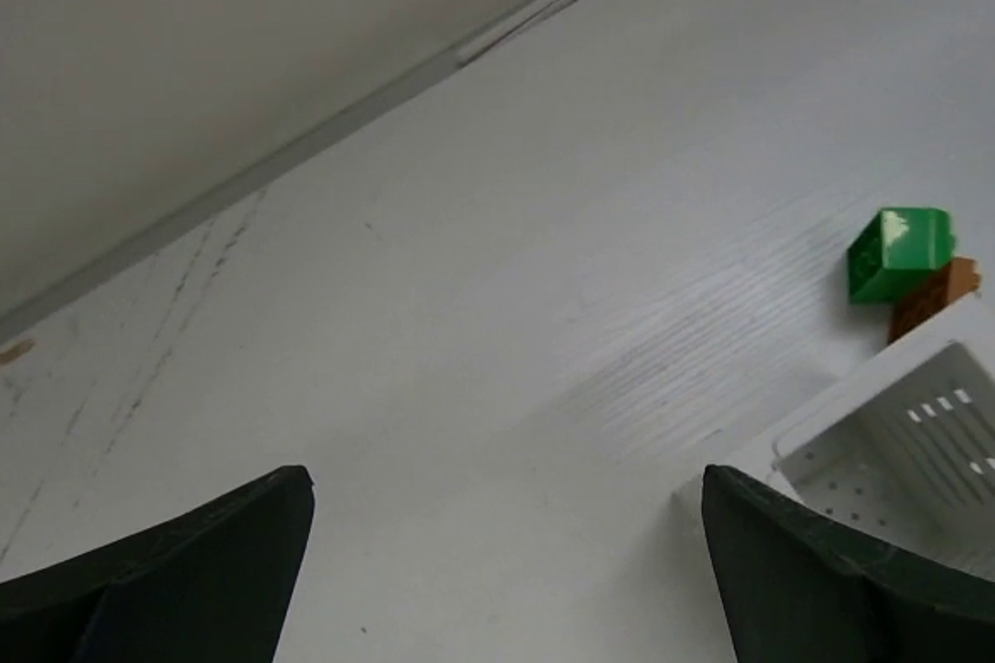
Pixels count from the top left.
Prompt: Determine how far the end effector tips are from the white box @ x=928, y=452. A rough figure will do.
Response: 20 centimeters

